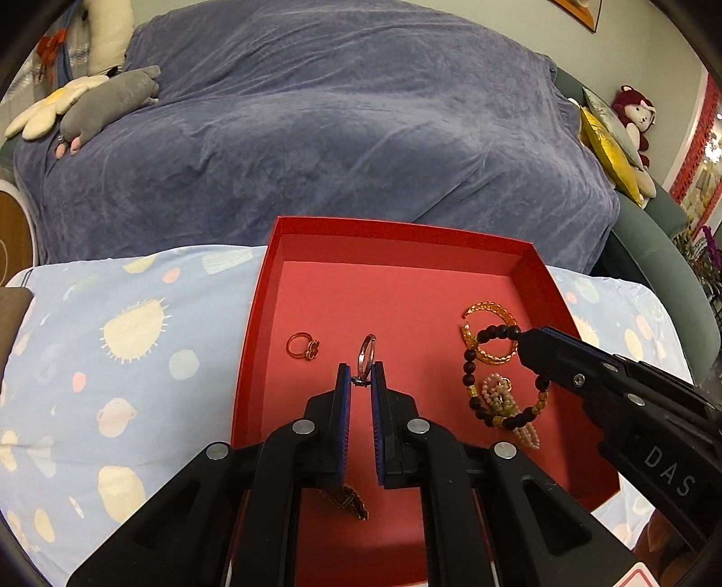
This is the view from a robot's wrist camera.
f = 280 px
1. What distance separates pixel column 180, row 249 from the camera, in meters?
0.228 meters
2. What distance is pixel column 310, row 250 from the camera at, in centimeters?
23.5 centimeters
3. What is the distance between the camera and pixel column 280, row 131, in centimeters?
51.6 centimeters
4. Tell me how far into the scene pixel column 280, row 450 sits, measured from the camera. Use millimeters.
68 millimeters
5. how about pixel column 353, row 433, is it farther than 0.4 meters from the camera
No
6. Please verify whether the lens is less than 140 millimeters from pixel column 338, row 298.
No
